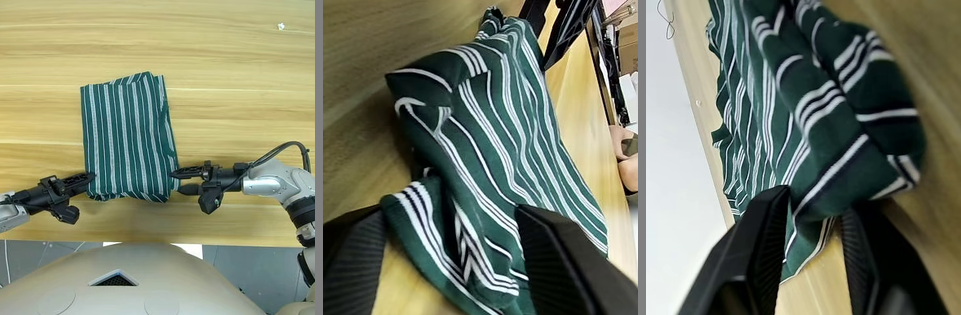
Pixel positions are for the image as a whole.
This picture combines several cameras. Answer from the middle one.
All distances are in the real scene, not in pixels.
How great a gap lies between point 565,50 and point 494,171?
0.148m

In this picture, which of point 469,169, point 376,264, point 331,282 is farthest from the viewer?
point 469,169

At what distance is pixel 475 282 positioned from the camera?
11.3cm

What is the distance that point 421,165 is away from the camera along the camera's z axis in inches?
4.29

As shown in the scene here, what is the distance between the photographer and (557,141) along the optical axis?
10.43 inches

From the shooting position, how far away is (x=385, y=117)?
0.352 feet

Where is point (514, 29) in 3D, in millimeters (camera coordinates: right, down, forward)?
(25, -97, 209)

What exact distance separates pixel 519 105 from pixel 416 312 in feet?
0.504

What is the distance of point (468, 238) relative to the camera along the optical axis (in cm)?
11.0

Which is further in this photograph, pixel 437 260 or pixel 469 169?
pixel 469 169

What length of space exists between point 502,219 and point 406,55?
102mm

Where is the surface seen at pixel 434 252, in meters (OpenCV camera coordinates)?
(-0.020, 0.041, 0.102)

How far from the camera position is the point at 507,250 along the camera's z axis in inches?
5.43

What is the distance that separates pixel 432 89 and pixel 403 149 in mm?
29

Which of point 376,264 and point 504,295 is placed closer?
point 376,264

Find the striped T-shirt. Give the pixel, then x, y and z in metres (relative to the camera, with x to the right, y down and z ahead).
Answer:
(503, 140), at (0.015, -0.011, 0.168)

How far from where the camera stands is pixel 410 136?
0.104 m

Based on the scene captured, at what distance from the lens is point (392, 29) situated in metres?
0.128
